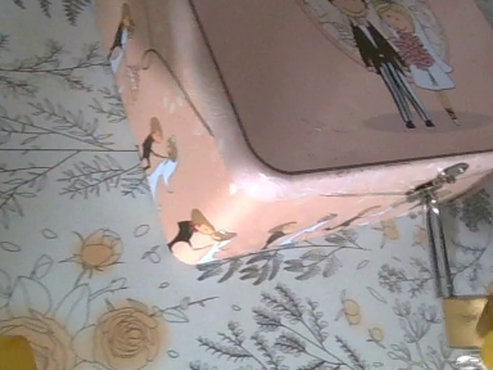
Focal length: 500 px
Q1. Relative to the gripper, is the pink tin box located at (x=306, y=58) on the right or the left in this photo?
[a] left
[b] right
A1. [b]

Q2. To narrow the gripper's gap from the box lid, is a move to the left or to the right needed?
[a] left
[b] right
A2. [b]

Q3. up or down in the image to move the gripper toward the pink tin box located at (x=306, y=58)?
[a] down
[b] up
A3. [b]

